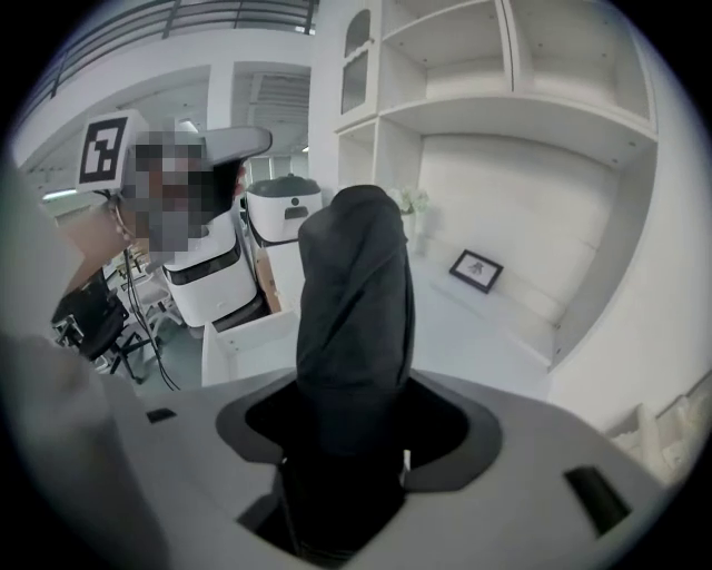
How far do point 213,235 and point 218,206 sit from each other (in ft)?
3.277

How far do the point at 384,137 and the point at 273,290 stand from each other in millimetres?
910

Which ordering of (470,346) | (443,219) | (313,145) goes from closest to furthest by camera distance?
(470,346) < (443,219) < (313,145)

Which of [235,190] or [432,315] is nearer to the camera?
[235,190]

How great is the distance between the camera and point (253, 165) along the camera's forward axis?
4.025m

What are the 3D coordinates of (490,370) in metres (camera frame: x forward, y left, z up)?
(0.260, -0.259, -0.165)

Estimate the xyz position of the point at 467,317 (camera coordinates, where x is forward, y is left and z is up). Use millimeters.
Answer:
(383, -281, -81)

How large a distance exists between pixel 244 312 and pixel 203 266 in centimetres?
44.5

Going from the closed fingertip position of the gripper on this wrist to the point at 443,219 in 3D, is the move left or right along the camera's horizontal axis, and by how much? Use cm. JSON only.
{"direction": "right", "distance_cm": 34.8}

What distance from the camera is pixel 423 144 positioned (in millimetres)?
545

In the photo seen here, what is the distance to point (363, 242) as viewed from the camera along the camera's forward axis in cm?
9.4

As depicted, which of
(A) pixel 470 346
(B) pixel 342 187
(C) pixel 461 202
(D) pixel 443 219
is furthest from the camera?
(B) pixel 342 187

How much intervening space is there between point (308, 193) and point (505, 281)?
45.86 inches

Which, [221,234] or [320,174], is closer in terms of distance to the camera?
[221,234]

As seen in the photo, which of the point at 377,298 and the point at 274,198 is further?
the point at 274,198

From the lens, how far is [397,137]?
0.475 metres

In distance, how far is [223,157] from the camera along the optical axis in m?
0.104

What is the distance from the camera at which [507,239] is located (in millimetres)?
429

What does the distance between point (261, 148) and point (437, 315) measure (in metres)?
0.449

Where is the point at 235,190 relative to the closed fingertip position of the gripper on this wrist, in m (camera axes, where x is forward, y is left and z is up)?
(0.048, 0.137, 0.164)

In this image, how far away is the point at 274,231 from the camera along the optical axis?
0.986 m

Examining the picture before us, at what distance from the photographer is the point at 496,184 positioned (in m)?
0.400

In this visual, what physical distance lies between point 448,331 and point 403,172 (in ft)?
1.947

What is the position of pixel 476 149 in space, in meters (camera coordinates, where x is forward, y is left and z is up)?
(0.402, -0.401, 0.464)

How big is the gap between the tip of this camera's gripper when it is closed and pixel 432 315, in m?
0.341

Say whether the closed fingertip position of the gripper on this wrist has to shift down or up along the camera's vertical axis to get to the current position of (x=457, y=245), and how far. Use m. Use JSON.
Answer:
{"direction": "up", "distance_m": 0.212}

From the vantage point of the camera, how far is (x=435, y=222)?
637 mm
